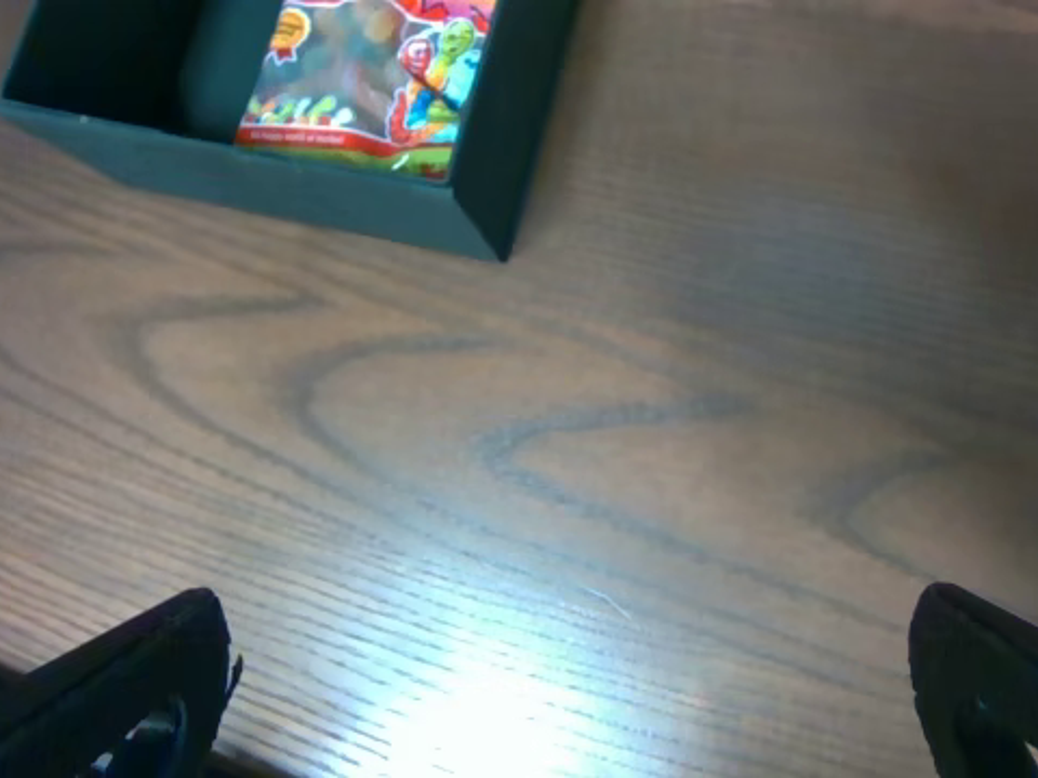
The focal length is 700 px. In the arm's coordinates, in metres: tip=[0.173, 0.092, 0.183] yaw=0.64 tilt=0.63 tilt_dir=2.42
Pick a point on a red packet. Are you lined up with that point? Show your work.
Red packet: at (370, 72)
Going straight down, the gripper lands at: (631, 560)
Offset right in the picture ≈ -0.114 m
Offset up in the picture ≈ 0.213 m
Picture right, in the arm's axes = (cos(yaw), sin(yaw)) = (cos(0.64), sin(0.64)) = (0.802, 0.597)
Picture up, in the arm's axes = (-sin(yaw), cos(yaw)) = (-0.597, 0.802)
Move = offset right · picture right + offset up · picture up = -0.114 · (0.802, 0.597) + 0.213 · (-0.597, 0.802) = (-0.219, 0.103) m
New position = tip + move = (0.173, 0.092) + (-0.219, 0.103) = (-0.046, 0.195) m
Length of the move = √((-0.219)² + 0.103²) = 0.242 m
Lined up (within 0.02 m)? 0.242 ≥ 0.02, so no
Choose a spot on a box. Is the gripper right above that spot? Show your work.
Box: at (135, 72)
Going straight down, the gripper lands at: (631, 560)
Offset right in the picture ≈ -0.230 m
Offset up in the picture ≈ 0.221 m
Picture right, in the arm's axes = (cos(yaw), sin(yaw)) = (cos(0.64), sin(0.64)) = (0.802, 0.597)
Picture up, in the arm's axes = (-sin(yaw), cos(yaw)) = (-0.597, 0.802)
Move = offset right · picture right + offset up · picture up = -0.230 · (0.802, 0.597) + 0.221 · (-0.597, 0.802) = (-0.316, 0.040) m
New position = tip + move = (0.173, 0.092) + (-0.316, 0.040) = (-0.143, 0.132) m
Length of the move = √((-0.316)² + 0.040²) = 0.319 m
Lined up (within 0.02 m)? 0.319 ≥ 0.02, so no
